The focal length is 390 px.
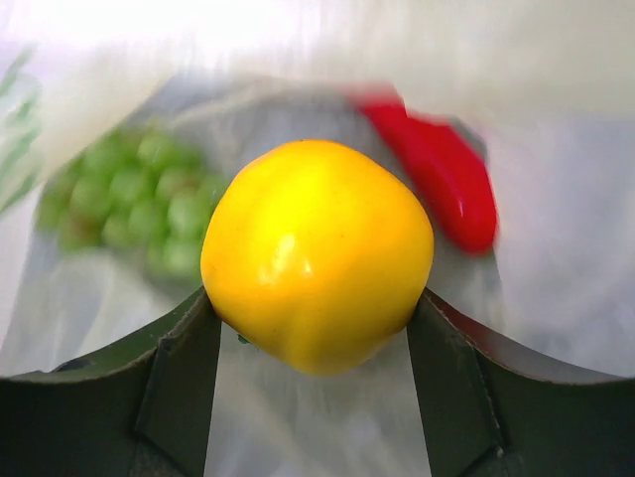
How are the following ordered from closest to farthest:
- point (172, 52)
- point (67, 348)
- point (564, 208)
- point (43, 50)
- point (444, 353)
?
point (444, 353)
point (564, 208)
point (67, 348)
point (172, 52)
point (43, 50)

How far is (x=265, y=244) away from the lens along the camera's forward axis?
0.350ft

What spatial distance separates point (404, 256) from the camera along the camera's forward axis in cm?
11.4

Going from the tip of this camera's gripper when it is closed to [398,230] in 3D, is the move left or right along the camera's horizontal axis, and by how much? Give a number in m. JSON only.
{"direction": "right", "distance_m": 0.024}

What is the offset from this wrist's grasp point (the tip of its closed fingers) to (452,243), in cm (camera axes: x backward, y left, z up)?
(-3.0, -6.2, 1.9)

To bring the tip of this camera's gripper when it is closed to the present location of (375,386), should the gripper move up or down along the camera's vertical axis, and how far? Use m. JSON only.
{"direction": "down", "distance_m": 0.045}

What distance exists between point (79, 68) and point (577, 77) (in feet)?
0.952

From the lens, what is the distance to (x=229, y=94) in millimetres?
222

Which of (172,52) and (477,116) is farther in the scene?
(172,52)

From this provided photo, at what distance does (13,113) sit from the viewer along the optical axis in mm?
257

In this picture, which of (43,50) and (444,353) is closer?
(444,353)

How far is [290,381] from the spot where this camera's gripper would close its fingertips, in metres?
0.060

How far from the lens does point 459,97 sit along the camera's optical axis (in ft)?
0.631

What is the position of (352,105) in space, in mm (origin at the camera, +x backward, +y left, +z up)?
(-204, -16, 72)

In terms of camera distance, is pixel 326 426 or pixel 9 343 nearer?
pixel 326 426

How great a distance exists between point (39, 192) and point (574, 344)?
30.3cm

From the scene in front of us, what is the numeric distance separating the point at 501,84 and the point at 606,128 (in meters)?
0.051

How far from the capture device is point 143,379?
0.243ft

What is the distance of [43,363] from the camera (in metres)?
0.216

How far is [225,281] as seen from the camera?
112 mm

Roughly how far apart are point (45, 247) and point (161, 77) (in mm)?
124

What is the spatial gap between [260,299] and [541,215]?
137 millimetres

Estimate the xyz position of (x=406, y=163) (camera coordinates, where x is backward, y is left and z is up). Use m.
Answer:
(-0.186, -0.041, 0.038)

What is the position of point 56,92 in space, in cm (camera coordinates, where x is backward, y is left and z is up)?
(-25.2, 17.4, 9.8)

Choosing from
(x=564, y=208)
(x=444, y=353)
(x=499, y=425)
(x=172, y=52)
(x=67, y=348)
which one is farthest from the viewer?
(x=172, y=52)

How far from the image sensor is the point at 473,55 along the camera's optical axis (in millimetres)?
195
